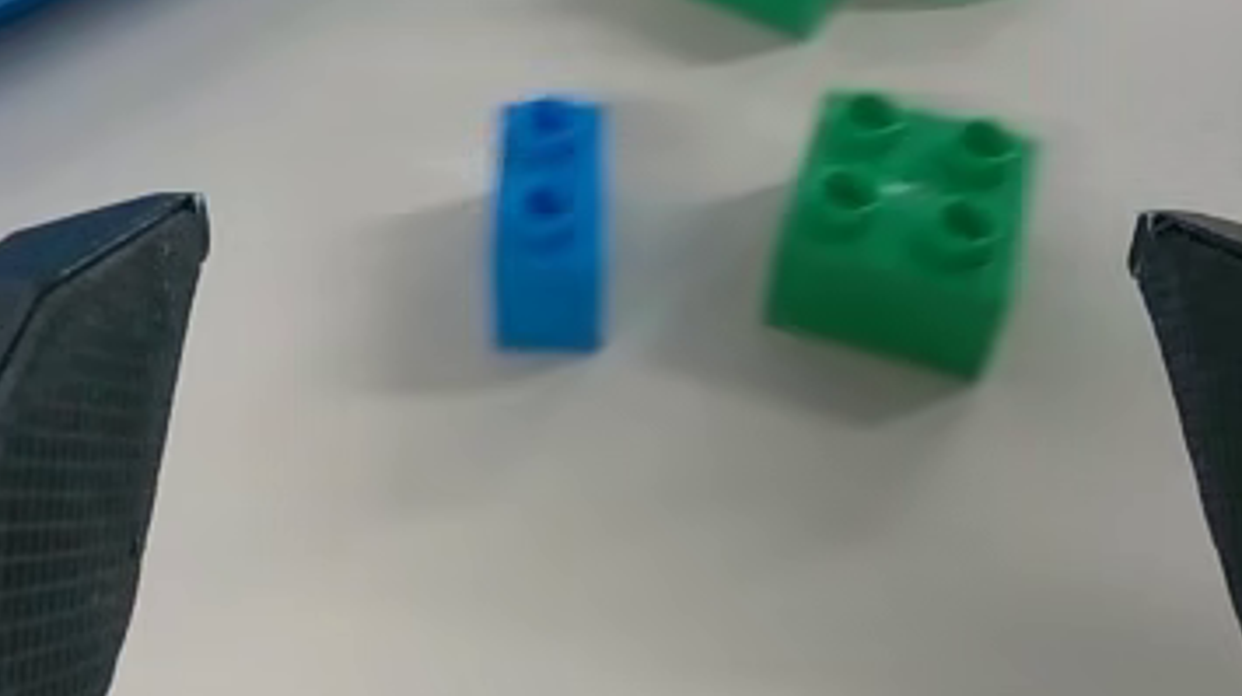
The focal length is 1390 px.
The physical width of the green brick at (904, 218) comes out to 3 centimetres.
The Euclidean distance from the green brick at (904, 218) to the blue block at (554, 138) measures 5 centimetres.
